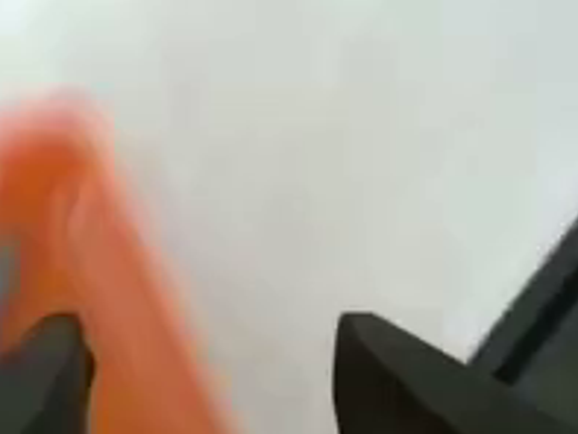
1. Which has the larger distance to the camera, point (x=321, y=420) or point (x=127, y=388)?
Point (x=321, y=420), by depth.
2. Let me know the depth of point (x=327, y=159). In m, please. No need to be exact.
Depth: 0.24 m.
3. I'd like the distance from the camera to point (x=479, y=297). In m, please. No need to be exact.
Its depth is about 0.26 m.
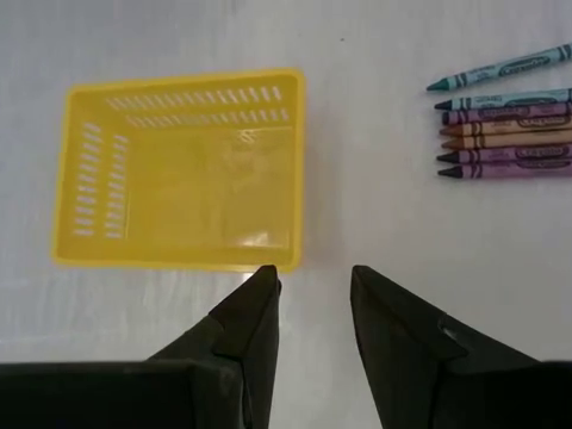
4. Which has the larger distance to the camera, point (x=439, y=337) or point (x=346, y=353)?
Point (x=346, y=353), by depth.
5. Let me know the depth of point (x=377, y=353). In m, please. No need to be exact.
Depth: 0.08 m.
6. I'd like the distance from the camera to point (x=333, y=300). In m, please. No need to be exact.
Its depth is about 0.24 m.
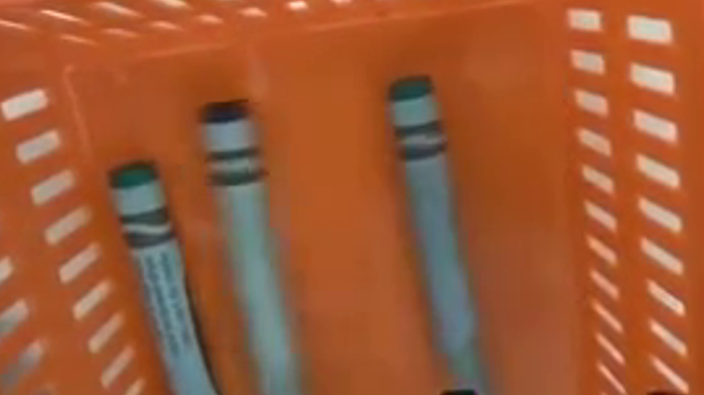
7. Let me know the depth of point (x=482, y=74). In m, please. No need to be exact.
Depth: 0.15 m.
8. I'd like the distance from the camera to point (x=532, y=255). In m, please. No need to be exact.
Its depth is about 0.17 m.
